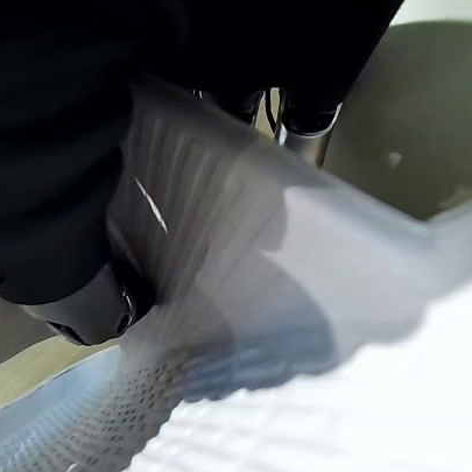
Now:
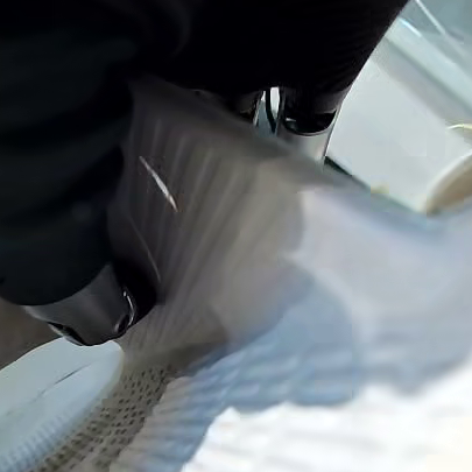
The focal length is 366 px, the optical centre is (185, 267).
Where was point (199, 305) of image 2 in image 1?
moved
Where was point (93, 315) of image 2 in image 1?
on the gripper
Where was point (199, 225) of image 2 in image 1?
moved
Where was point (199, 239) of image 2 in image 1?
moved
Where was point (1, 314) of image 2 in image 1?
on the gripper
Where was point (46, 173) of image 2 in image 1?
on the gripper
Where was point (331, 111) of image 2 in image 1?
on the gripper
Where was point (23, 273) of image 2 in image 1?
on the gripper
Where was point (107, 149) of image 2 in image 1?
on the gripper
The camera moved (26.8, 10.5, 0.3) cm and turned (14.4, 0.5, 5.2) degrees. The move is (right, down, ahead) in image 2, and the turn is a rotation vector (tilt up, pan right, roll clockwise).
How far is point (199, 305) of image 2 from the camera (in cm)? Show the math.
In image 1: it moved, so can't triangulate
Depth ≈ 8.4 cm
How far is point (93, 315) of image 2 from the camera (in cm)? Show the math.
In image 1: it moves with the camera, so can't triangulate
Depth ≈ 8.4 cm
